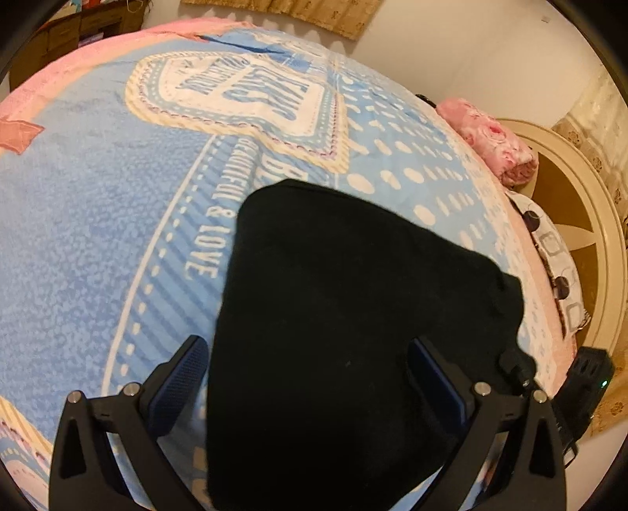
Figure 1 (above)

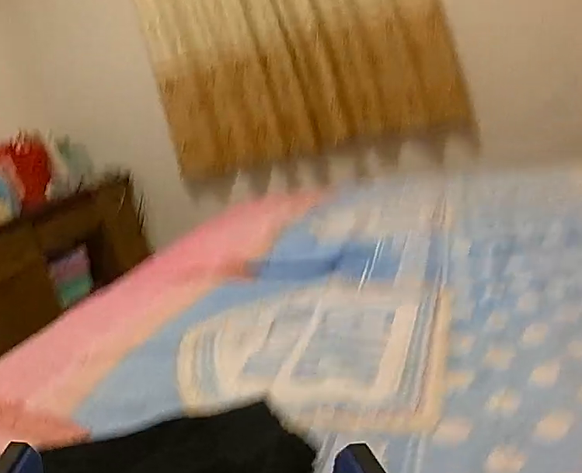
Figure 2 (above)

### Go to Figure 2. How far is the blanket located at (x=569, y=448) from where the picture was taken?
approx. 11.7 inches

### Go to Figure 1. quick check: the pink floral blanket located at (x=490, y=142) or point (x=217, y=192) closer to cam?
point (x=217, y=192)

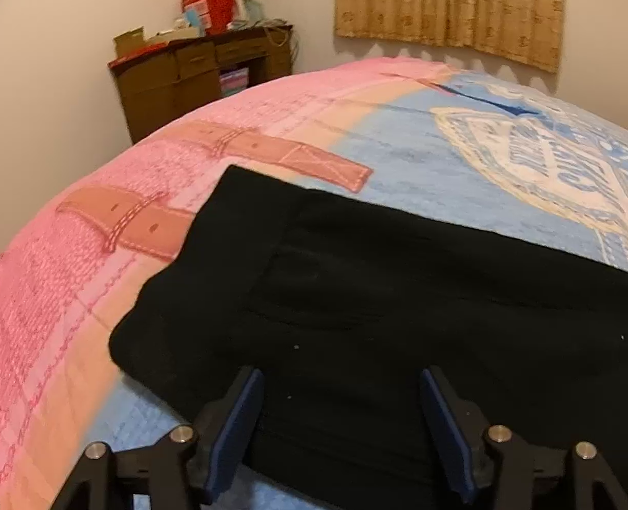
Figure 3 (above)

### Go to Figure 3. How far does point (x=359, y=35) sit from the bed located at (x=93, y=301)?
approx. 86.7 inches

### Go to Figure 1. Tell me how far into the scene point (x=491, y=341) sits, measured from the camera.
approx. 5.9 inches

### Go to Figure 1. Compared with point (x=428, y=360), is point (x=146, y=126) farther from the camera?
yes

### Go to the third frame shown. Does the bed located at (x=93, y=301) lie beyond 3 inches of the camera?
yes

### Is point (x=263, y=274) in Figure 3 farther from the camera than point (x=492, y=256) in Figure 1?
no

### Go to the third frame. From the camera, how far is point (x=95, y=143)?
approx. 56.6 inches

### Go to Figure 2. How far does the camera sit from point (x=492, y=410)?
approx. 14.5 inches

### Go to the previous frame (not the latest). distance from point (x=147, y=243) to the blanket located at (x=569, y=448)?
approx. 99.5 inches

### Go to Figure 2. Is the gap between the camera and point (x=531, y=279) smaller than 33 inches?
yes

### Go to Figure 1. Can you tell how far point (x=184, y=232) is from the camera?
approx. 5.1 inches

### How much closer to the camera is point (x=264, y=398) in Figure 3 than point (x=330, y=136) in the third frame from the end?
5.6 inches

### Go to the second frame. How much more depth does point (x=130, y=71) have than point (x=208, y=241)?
approx. 49.6 inches

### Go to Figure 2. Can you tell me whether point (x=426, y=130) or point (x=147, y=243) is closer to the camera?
point (x=426, y=130)

